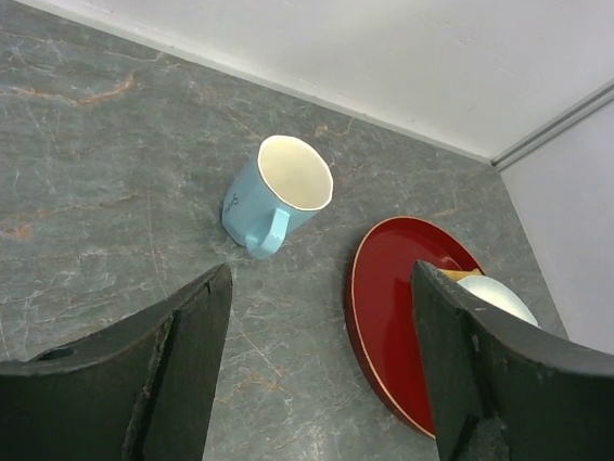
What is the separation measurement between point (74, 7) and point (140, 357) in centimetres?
55.1

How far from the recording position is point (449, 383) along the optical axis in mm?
103

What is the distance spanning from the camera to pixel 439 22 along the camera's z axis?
1.953ft

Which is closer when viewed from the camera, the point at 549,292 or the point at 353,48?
the point at 353,48

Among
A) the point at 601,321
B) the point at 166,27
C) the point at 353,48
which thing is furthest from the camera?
the point at 601,321

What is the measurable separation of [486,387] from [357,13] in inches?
22.89

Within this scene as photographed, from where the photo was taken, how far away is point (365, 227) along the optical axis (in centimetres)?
58.8

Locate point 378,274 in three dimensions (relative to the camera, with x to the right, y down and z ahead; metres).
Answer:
(0.093, 0.058, 0.556)

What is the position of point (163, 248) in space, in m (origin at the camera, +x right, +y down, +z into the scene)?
(-0.138, 0.018, 0.415)

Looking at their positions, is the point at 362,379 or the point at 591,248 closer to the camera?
the point at 362,379

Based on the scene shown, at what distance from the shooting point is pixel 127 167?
432 mm

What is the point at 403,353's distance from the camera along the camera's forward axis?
517 millimetres

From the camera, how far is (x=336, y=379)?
0.455m

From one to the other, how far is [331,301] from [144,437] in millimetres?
423

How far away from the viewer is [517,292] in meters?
0.734

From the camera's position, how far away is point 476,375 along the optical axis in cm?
8.5

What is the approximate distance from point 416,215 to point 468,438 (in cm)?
59.8

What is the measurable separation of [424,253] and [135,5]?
50.3 cm

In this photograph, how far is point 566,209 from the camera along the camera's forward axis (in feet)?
2.711

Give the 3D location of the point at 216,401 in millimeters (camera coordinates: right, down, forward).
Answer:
(-79, 150, 378)

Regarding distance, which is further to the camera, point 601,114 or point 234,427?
point 601,114

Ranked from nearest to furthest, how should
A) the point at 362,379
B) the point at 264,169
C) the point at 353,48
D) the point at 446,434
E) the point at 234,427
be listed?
the point at 446,434 → the point at 234,427 → the point at 264,169 → the point at 362,379 → the point at 353,48

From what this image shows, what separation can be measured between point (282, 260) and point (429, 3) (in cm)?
40.4
